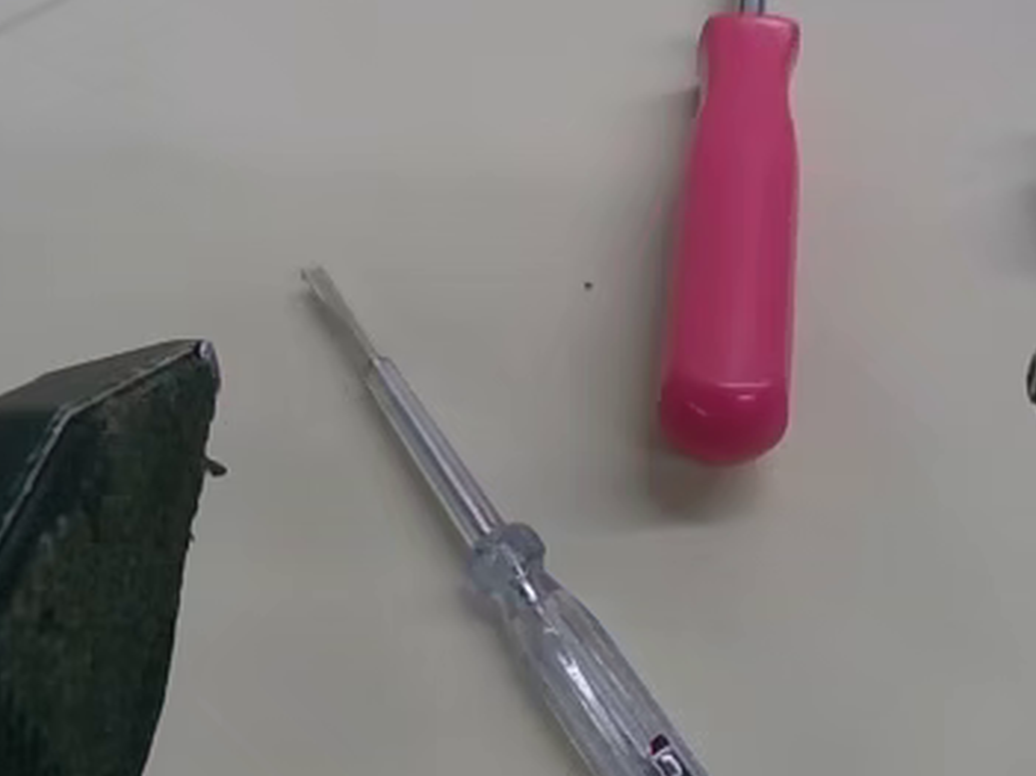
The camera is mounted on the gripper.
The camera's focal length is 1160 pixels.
Operator: Is the pink driver handle near x=733, y=240's width under 10 mm? Reply YES or NO.
Robot: NO.
